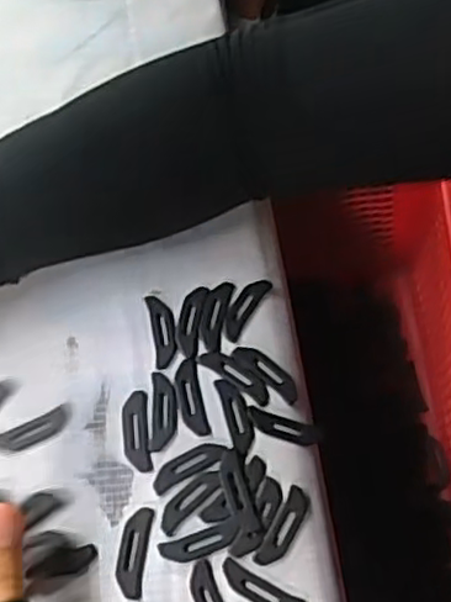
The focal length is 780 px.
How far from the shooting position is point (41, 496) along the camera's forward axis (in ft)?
1.043

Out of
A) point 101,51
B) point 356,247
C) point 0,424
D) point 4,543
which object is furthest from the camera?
point 356,247

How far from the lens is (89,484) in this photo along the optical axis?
1.065ft

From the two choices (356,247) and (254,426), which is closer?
(254,426)

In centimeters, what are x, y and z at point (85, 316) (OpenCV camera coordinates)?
(-6.5, 0.7, 35.8)

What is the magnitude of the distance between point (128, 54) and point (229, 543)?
0.264m

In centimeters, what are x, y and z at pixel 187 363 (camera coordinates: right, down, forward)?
(-1.7, 2.8, 34.9)

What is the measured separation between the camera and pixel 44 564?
305 millimetres

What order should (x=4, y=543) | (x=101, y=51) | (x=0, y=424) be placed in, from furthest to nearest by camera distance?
(x=101, y=51) → (x=0, y=424) → (x=4, y=543)

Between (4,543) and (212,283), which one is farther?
(212,283)

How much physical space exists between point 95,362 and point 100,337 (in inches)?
0.49

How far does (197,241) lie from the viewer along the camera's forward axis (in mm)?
378

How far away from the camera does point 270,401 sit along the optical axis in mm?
344

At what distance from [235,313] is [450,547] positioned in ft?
0.793

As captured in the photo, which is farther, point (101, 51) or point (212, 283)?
point (101, 51)

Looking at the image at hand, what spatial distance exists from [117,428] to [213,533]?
60 millimetres

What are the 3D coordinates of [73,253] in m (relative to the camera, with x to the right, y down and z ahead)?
(-0.069, -0.021, 0.350)

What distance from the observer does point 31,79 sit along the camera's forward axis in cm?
41.5

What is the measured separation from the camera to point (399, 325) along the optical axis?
54.8 cm

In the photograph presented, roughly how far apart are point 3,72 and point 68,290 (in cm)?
13.7

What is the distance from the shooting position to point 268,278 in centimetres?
37.5

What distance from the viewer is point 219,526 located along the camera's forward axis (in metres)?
0.317

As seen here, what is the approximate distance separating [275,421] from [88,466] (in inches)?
3.26
